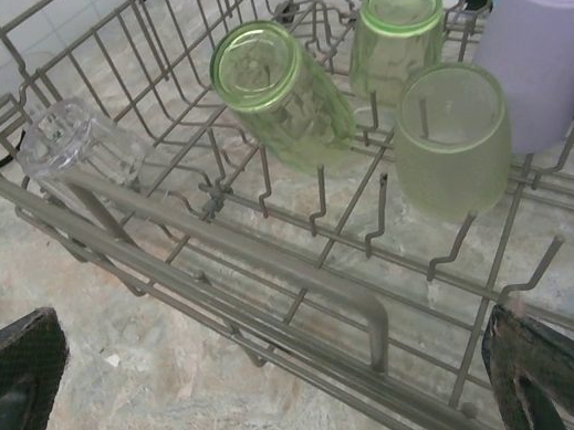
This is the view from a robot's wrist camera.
Operator: relative to the dish rack at column 268, row 233, is the lilac tumbler down or up in the photo
Robot: up
Operator: Pretend the robot grabs the lilac tumbler and brings it to the dish rack at column 268, row 233. Does the gripper carry it left or right in the frame?
Robot: left
